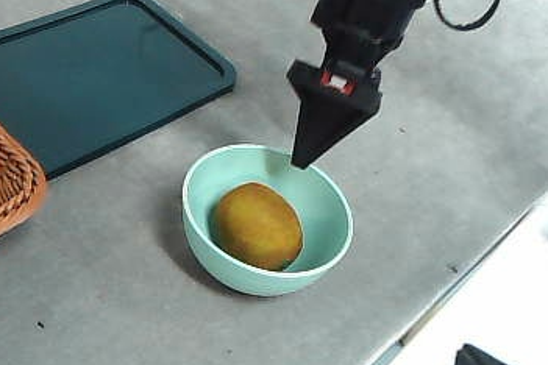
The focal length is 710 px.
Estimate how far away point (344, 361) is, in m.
0.475
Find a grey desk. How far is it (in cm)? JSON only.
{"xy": [106, 339], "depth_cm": 44.7}
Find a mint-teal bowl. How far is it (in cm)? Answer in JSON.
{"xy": [206, 231], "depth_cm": 51.3}
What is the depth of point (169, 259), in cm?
50.2
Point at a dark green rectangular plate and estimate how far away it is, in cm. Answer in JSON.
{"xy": [81, 74], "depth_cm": 61.4}
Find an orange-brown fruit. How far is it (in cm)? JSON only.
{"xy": [259, 225], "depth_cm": 48.3}
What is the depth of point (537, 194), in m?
0.642
